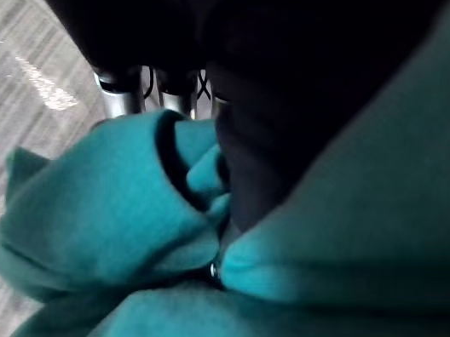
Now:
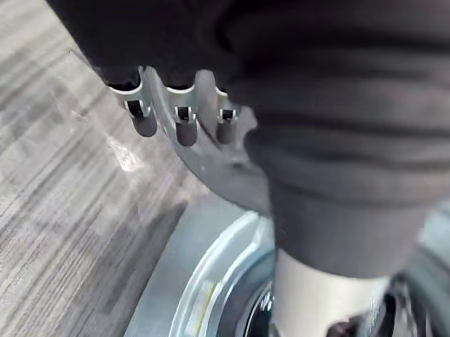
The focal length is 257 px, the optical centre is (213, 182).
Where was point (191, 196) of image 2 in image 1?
hidden
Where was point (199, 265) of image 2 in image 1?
hidden
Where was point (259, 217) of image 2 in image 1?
hidden
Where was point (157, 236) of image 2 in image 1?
hidden
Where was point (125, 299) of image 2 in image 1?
hidden
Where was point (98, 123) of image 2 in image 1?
[13, 49]
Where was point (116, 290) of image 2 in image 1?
hidden
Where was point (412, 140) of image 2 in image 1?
moved
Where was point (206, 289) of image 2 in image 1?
hidden
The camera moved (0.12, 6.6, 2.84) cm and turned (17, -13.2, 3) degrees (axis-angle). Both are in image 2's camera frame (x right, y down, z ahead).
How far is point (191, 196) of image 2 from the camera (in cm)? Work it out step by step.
In image 1: hidden, so can't triangulate
Depth ~ 75.6 cm
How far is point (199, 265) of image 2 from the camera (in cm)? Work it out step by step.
In image 1: hidden, so can't triangulate
Depth ~ 50.3 cm
